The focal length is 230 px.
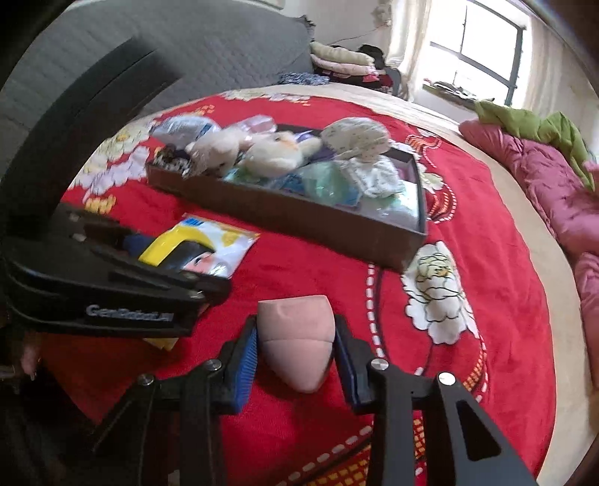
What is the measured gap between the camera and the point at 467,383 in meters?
0.094

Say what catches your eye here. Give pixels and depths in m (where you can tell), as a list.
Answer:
- pink makeup sponge (297, 343): 0.095 m
- tray (300, 217): 0.178 m
- grey padded headboard (186, 56)

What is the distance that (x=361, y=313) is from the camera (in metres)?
0.147

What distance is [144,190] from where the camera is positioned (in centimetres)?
21.5

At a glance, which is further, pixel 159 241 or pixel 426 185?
pixel 426 185

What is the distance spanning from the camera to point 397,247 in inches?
6.39

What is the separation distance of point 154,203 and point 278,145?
14.4 centimetres

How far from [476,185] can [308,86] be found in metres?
1.066

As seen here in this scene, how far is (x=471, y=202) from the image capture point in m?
0.274

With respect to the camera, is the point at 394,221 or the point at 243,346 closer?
the point at 243,346

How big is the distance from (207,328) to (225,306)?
0.020 metres

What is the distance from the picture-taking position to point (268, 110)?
0.471 metres

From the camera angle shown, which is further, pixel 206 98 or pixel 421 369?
pixel 206 98

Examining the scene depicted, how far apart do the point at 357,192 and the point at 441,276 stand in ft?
0.308

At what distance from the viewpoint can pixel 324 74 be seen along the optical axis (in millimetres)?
1385

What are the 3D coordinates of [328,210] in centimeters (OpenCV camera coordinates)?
(2.3, -3.7, 16.4)

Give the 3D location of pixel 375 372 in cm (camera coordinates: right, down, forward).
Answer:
(2.7, 3.9, 7.0)

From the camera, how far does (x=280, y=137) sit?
0.183 m
